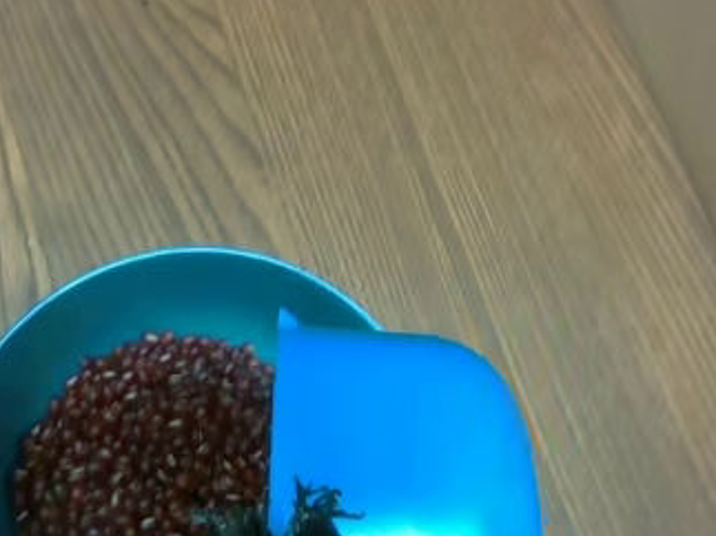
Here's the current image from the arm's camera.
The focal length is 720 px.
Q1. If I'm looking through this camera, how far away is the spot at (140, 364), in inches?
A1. 11.1 in

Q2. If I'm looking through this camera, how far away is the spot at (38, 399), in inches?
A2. 10.2 in

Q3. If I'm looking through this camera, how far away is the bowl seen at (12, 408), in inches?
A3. 9.7 in

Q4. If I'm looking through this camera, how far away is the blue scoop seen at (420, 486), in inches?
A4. 3.9 in

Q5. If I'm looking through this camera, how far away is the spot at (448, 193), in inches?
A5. 16.0 in

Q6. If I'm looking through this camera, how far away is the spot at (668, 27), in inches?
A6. 17.7 in

